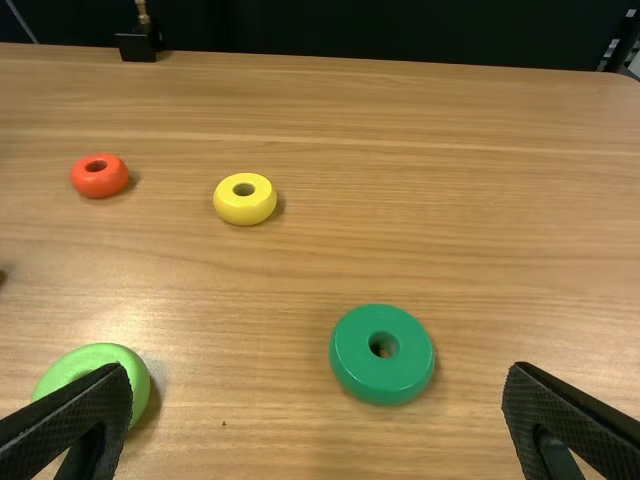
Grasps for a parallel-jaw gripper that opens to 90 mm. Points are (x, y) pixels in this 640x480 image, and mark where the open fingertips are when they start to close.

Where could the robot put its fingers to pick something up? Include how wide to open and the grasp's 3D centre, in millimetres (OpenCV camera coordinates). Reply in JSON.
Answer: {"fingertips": [[313, 335], [448, 386]], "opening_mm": 79, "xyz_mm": [37, 67, 220]}

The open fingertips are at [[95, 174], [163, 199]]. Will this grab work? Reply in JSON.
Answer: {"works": false, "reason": "finger_hits_object"}

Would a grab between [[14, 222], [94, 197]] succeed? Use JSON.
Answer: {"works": false, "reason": "finger_hits_object"}

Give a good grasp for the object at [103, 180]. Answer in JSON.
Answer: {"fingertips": [[61, 195], [142, 171]]}

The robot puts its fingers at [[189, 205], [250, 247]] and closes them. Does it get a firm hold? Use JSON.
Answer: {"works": false, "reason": "slips"}

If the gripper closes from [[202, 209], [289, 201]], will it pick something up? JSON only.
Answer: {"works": true}

